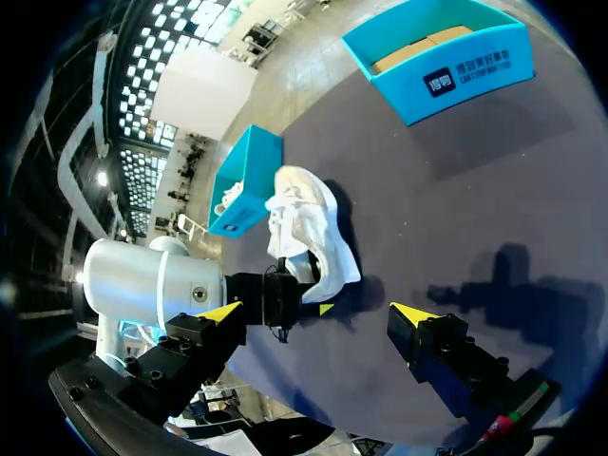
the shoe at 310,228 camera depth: 33.5 cm.
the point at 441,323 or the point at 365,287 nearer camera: The point at 441,323.
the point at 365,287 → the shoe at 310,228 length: 15.1 cm.
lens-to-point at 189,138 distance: 574.2 cm.
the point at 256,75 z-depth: 471.8 cm.
